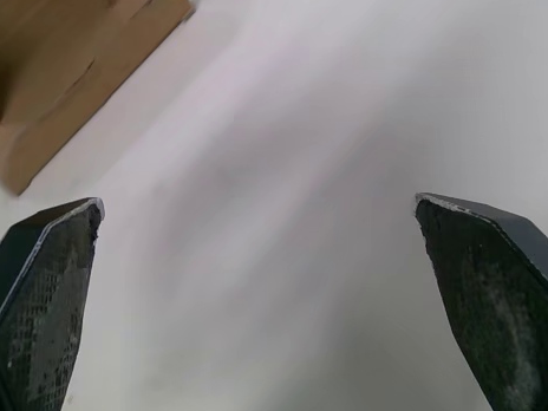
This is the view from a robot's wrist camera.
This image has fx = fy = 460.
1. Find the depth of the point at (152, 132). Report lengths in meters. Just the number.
0.154
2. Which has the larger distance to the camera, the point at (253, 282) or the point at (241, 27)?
point at (241, 27)
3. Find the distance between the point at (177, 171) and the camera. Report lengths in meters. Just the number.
0.145
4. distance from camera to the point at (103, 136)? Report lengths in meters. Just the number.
0.157
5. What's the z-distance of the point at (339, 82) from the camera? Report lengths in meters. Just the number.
0.147
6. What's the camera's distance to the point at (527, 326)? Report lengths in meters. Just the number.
0.071
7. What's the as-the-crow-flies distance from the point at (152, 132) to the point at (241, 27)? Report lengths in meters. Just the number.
0.050
